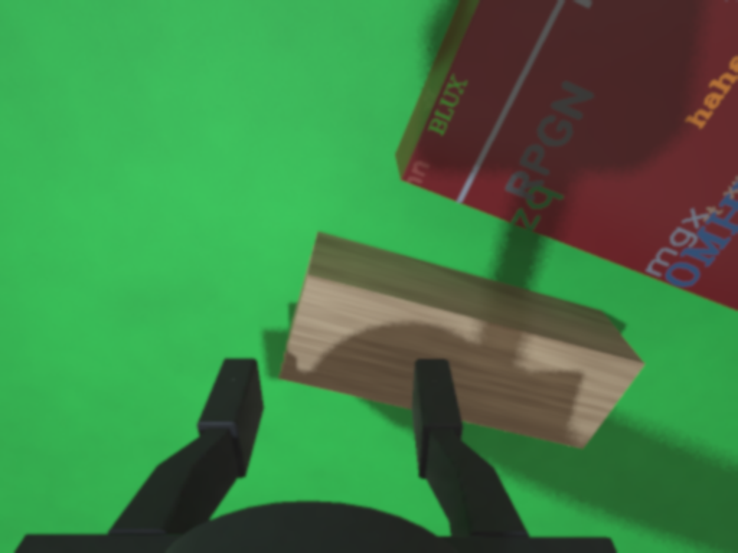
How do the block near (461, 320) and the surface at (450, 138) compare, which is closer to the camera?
The surface at (450, 138) is closer.
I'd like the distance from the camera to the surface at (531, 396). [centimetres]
About 16.7 centimetres.
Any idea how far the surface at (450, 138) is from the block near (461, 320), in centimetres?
They're about 5.7 centimetres apart.
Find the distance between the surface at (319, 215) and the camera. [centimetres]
Around 17.2 centimetres.
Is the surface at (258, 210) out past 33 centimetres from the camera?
No
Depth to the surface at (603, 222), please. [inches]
Somewhere near 5.5 inches.
